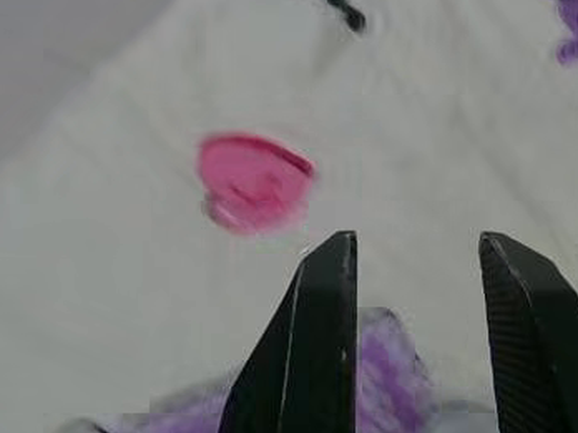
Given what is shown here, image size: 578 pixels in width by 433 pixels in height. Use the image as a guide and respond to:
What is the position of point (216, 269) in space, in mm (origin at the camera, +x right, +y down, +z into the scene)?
(-35, 26, 348)

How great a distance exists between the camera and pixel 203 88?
1.310 feet

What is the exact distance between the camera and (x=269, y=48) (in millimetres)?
412

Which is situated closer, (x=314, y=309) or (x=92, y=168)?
(x=314, y=309)

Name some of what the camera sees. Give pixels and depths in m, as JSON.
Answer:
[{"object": "pink heart", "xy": [254, 180], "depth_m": 0.373}]

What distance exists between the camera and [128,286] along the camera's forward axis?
344 millimetres

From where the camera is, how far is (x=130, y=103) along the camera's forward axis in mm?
394

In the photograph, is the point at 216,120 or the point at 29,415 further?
the point at 216,120

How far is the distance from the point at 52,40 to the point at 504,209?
0.33m

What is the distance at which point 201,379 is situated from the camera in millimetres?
321

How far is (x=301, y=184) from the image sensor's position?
0.37 meters

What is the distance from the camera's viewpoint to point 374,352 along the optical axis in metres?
0.33

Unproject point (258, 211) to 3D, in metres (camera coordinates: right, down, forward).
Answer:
(-0.016, -0.003, 0.364)

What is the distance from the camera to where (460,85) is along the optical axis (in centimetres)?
41.1

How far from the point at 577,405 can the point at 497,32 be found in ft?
1.33

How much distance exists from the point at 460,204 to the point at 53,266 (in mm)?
213

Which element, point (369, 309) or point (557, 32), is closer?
point (369, 309)

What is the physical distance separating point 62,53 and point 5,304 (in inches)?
8.15
